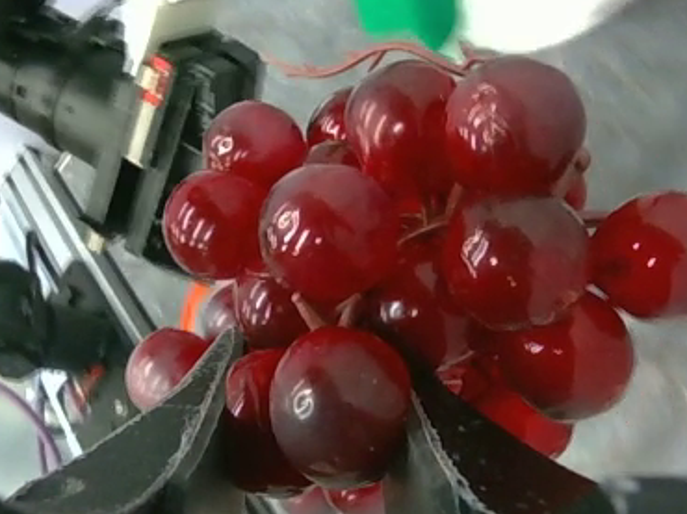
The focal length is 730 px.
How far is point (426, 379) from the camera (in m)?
0.113
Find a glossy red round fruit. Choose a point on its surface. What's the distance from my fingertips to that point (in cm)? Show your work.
Where the fingertips would meet: at (315, 346), depth: about 14.9 cm
Glossy red round fruit: at (665, 253), depth: about 12.2 cm
Ahead = object depth - fingertip depth = 12.2 - 14.9 = -2.7 cm
Right of the fingertips: about 6.0 cm
Down from the fingertips: about -1.9 cm
Distance = sqrt(ahead^2 + right^2 + down^2) = sqrt((-2.7)^2 + 6.0^2 + (-1.9)^2) = 6.8 cm
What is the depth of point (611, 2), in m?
0.449
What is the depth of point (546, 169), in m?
0.124
